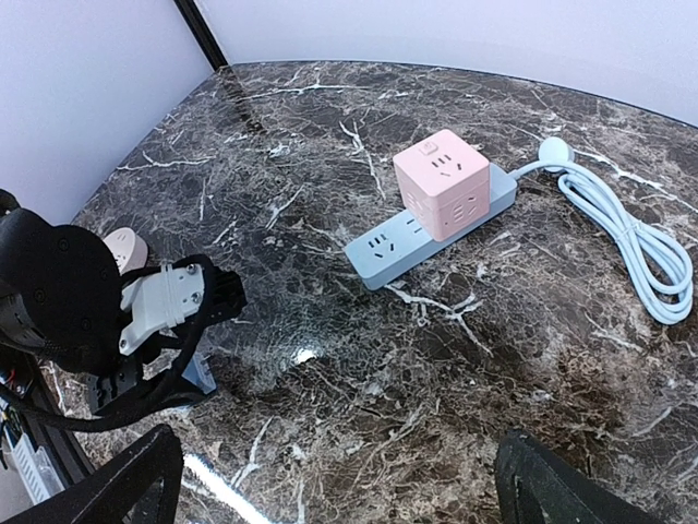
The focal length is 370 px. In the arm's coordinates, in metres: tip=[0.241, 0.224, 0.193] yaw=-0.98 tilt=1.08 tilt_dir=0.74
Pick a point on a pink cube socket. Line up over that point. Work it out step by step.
Pink cube socket: pixel (442, 180)
Spot straight below the gripper: (410, 474)
Error right in the image: about 0.053 m
Error up in the image: about 0.193 m
Image right, in the arm's axes = (cos(yaw), sin(yaw)) = (cos(-0.98), sin(-0.98)) = (0.557, -0.830)
Image up, in the arm's axes = (-sin(yaw), cos(yaw)) = (0.830, 0.557)
Move = error right * image right + error up * image up = 0.053 * (0.557, -0.830) + 0.193 * (0.830, 0.557) = (0.190, 0.064) m
New position = tip + move = (0.241, 0.224) + (0.190, 0.064) = (0.431, 0.288) m
Distance to move = sqrt(0.190^2 + 0.064^2) = 0.200 m
Lined up to begin with (within 0.02 m)? 0.200 >= 0.02, so no
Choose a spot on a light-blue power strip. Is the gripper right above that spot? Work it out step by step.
Light-blue power strip: pixel (425, 235)
Spot straight below the gripper: (410, 474)
Error right in the image: about 0.033 m
Error up in the image: about 0.191 m
Image right, in the arm's axes = (cos(yaw), sin(yaw)) = (cos(-0.98), sin(-0.98)) = (0.557, -0.830)
Image up, in the arm's axes = (-sin(yaw), cos(yaw)) = (0.830, 0.557)
Move = error right * image right + error up * image up = 0.033 * (0.557, -0.830) + 0.191 * (0.830, 0.557) = (0.177, 0.079) m
New position = tip + move = (0.241, 0.224) + (0.177, 0.079) = (0.418, 0.303) m
Distance to move = sqrt(0.177^2 + 0.079^2) = 0.194 m
Lined up (within 0.02 m)? 0.194 >= 0.02, so no
